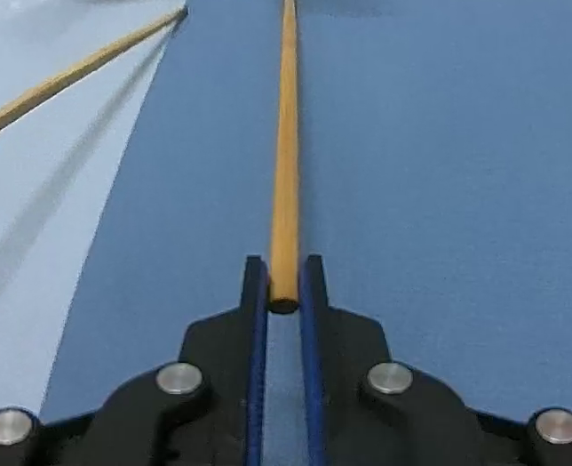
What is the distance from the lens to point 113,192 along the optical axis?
22.2cm

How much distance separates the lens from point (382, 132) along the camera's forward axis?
222 millimetres

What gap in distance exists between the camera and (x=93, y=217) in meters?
0.22

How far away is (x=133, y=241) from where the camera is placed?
0.21 metres

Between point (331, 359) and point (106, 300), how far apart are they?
5.00 inches

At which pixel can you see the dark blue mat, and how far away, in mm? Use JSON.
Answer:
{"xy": [459, 137], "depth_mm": 215}

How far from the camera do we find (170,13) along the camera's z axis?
0.958 feet

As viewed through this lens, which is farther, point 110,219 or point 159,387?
point 110,219

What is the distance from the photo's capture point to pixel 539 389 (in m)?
0.15

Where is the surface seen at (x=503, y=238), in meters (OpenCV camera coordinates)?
(0.077, 0.004, 0.185)

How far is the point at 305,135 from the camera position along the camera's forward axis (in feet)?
0.75

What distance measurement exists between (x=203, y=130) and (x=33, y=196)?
0.275 feet

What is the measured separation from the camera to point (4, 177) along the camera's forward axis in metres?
0.24

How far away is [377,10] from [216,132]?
117 millimetres

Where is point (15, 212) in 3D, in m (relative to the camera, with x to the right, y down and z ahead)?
(-0.121, -0.006, 0.223)

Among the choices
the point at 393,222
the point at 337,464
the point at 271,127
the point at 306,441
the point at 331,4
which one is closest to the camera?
the point at 337,464

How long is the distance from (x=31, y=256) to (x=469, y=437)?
0.628 feet

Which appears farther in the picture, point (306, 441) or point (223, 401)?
point (306, 441)
